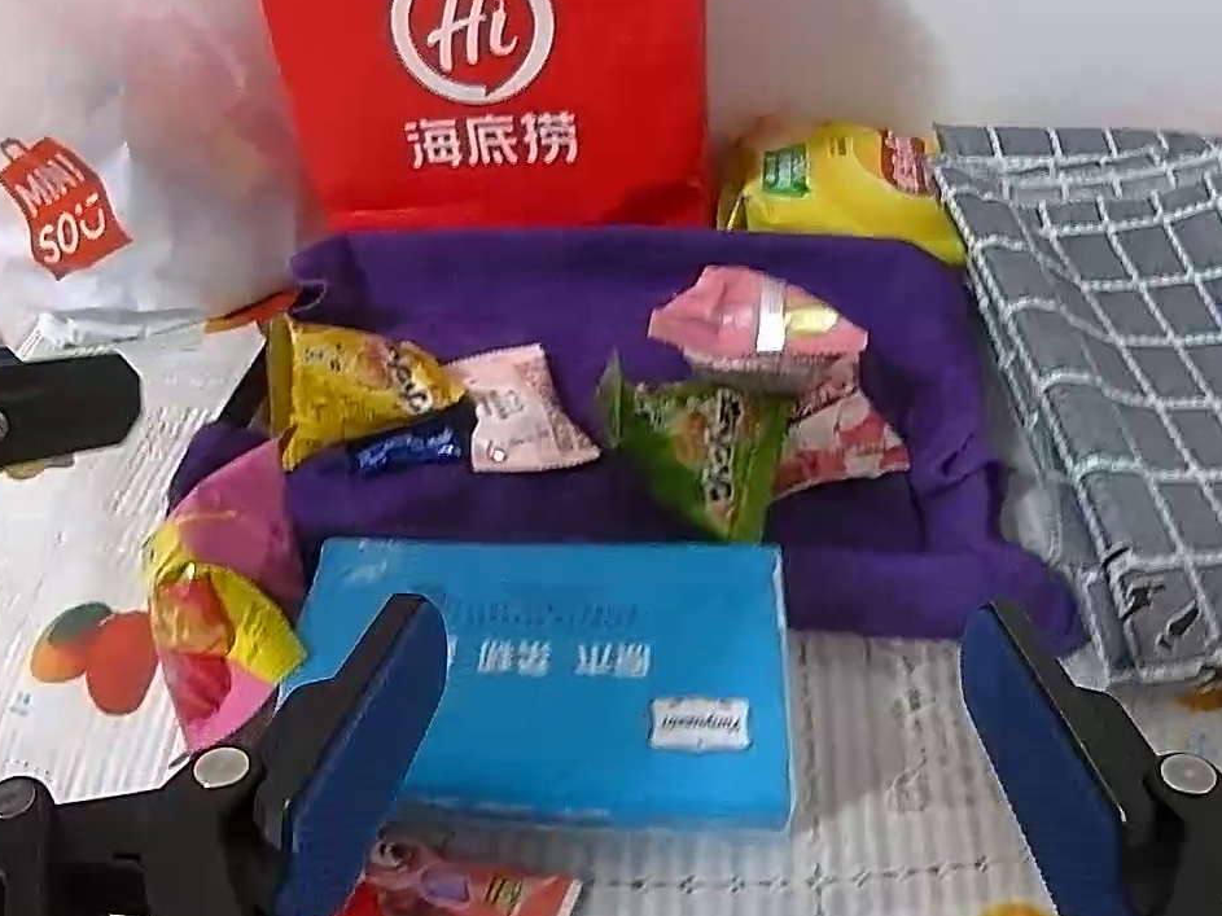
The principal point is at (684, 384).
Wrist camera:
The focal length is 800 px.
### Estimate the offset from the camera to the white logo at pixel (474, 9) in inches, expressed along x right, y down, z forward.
-4.2, -7.2, 13.2

